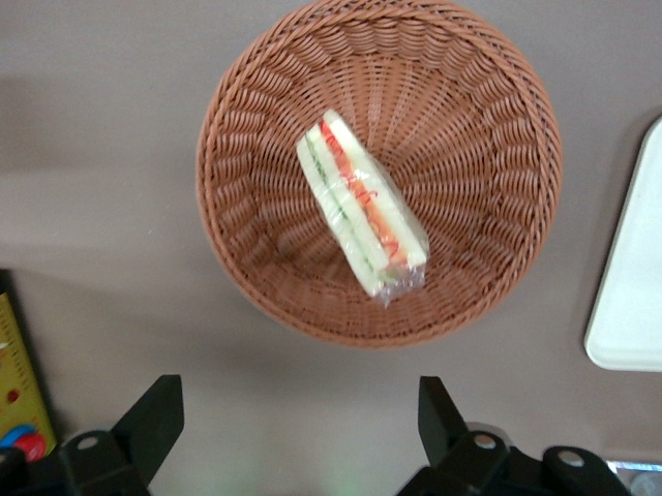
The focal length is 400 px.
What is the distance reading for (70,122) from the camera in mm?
375

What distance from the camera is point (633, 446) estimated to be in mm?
476

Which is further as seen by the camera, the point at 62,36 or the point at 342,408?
the point at 342,408

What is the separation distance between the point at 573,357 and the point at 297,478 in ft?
1.251

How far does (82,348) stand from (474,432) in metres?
0.509

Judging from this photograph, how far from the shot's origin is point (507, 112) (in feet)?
1.014

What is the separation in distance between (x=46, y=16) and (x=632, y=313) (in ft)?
2.013

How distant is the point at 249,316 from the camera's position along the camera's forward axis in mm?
445

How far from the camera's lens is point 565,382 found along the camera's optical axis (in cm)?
44.8

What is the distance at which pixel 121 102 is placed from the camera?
36.4cm

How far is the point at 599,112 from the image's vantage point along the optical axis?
0.338m

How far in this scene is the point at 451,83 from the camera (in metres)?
0.329

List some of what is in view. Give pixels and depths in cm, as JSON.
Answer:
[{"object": "sandwich", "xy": [361, 212], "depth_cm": 28.6}, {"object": "basket", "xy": [497, 155], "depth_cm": 34.5}]

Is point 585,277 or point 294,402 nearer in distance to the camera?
point 585,277

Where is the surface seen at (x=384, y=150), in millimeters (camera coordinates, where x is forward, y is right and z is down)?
(348, 44, -89)

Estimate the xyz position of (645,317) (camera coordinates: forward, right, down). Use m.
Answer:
(0.408, 0.319, 0.066)

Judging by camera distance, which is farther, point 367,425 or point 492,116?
point 367,425

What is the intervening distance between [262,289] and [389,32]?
237mm
